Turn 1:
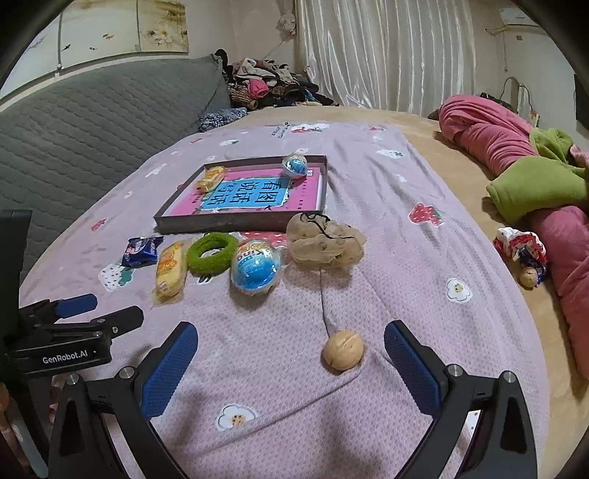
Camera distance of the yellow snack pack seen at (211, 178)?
448mm
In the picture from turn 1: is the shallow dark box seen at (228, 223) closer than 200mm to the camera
No
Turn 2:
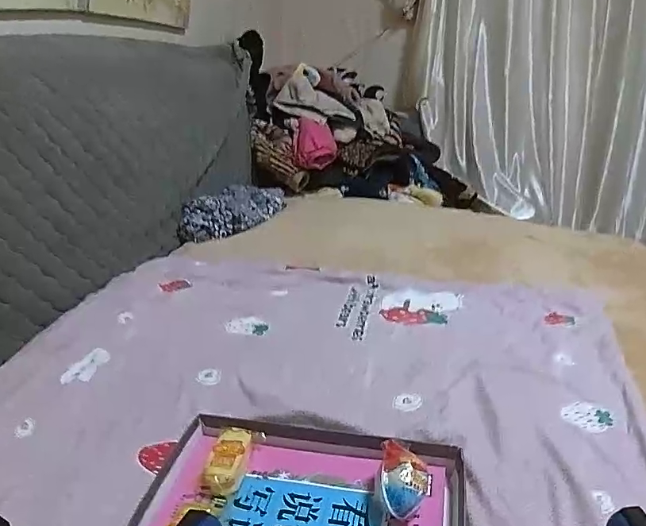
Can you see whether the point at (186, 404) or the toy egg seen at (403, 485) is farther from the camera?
The point at (186, 404)
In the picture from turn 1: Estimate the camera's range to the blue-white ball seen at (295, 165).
403mm
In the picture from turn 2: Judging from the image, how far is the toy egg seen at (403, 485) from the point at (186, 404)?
315mm
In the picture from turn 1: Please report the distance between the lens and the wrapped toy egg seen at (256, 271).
209mm
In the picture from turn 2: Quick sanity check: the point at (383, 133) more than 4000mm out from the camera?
No
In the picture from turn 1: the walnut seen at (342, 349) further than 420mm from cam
No
